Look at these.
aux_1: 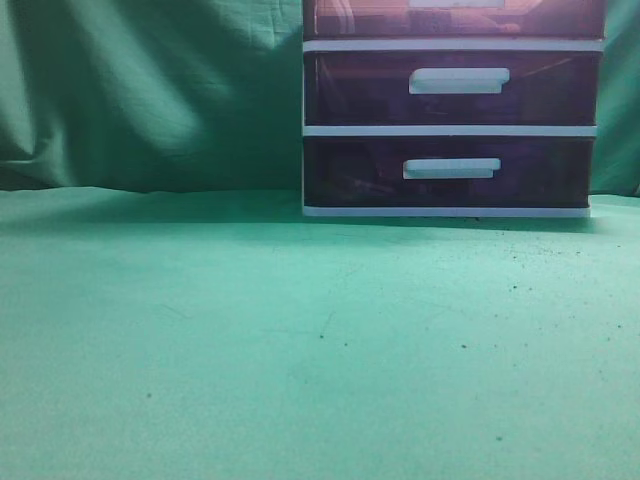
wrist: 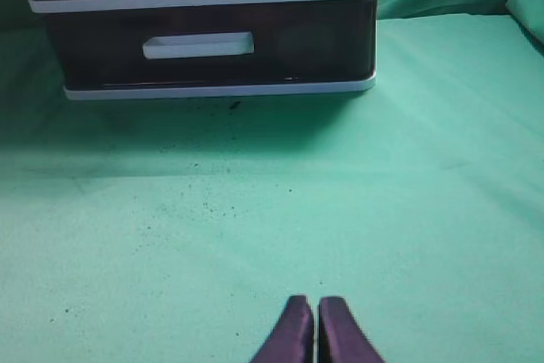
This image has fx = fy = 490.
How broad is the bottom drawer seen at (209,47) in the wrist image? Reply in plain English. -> I'd estimate 8.7 centimetres.
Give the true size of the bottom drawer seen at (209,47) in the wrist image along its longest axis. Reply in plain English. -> Estimated 31.7 centimetres.
